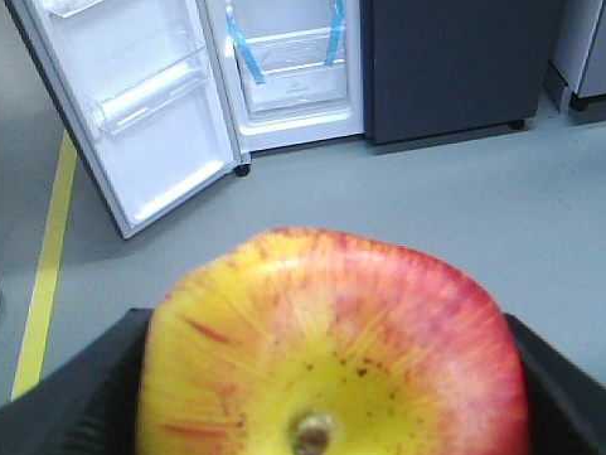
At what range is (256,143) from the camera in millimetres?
1746

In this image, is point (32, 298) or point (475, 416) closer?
point (475, 416)

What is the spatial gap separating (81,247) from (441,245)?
913 mm

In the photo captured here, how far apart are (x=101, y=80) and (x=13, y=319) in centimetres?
62.6

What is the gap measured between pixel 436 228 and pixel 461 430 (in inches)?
58.32

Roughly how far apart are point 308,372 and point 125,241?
1597mm

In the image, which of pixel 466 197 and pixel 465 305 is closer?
pixel 465 305

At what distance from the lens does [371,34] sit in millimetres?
1475

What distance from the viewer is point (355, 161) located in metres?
1.73

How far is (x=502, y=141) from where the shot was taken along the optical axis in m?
1.73

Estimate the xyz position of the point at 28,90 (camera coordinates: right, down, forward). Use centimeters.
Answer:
(-92.7, -46.7, 213.4)

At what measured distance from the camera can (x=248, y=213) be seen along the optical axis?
164.2 cm

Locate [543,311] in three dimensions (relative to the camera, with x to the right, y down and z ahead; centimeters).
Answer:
(52.6, 18.5, 135.5)

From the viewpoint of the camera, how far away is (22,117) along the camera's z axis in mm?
2034

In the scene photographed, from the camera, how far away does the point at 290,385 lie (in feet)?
0.31

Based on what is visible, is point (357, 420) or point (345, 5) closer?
point (357, 420)

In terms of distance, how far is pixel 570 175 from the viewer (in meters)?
1.61

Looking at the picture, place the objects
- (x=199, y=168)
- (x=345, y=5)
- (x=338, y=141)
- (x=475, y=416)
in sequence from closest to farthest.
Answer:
(x=475, y=416) → (x=345, y=5) → (x=199, y=168) → (x=338, y=141)

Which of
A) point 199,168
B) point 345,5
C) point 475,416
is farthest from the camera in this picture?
point 199,168

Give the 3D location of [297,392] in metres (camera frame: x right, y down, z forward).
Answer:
(-0.001, 0.025, 0.094)

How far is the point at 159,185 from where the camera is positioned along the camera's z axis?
154.2 centimetres

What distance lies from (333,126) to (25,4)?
0.87m

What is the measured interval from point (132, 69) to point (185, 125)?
225 millimetres
